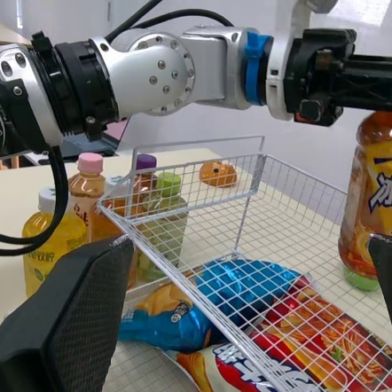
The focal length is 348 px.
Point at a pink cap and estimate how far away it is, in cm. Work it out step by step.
Position in the image: (90, 164)
Endpoints: (77, 163), (103, 163)
Apparent span = 103 - 77 = 26 px
True span ≈ 2.9 cm
Depth = focal length * true span / apparent span = 348 * 2.9 / 26 = 38.8 cm
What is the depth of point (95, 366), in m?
0.07
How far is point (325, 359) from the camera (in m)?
0.31
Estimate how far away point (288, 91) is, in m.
0.23
